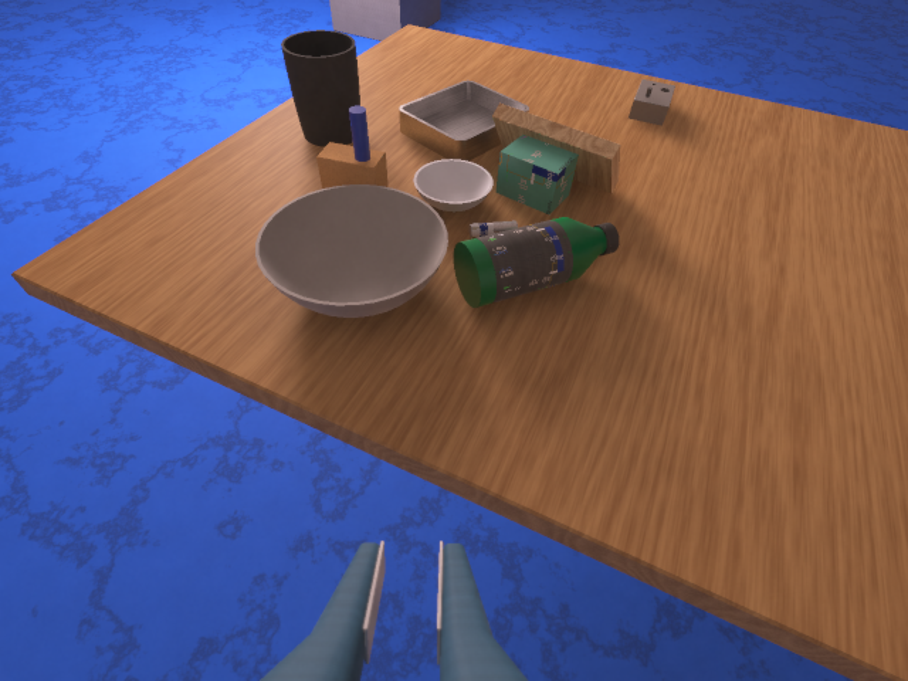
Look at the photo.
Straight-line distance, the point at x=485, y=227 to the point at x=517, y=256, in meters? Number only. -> 0.10
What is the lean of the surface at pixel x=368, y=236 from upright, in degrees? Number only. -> 50
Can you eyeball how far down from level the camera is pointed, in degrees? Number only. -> 50
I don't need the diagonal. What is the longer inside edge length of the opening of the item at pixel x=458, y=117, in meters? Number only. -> 0.13
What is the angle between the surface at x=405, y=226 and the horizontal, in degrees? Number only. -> 54
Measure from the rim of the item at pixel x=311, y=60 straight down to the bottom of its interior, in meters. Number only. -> 0.10
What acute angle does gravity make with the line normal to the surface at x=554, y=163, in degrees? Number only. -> 1
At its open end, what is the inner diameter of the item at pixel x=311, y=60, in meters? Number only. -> 0.08
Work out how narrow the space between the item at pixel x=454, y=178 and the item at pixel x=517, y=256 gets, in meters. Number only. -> 0.08
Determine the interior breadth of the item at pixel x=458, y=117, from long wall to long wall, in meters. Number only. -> 0.11
